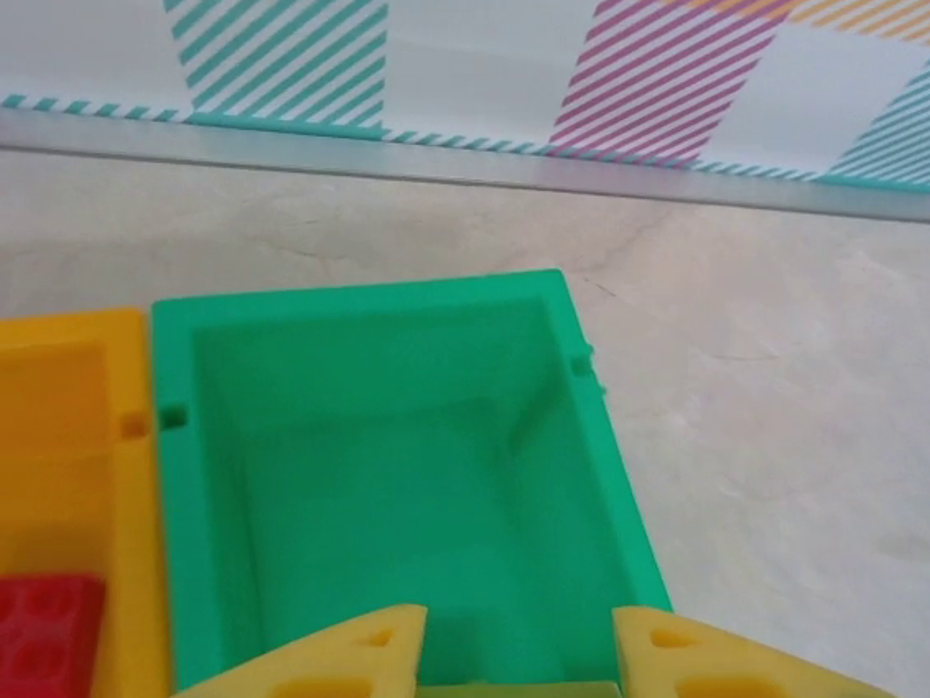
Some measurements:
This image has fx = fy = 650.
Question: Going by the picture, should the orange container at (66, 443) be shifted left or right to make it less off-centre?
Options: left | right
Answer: right

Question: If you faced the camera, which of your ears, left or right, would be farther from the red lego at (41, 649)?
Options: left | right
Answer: left

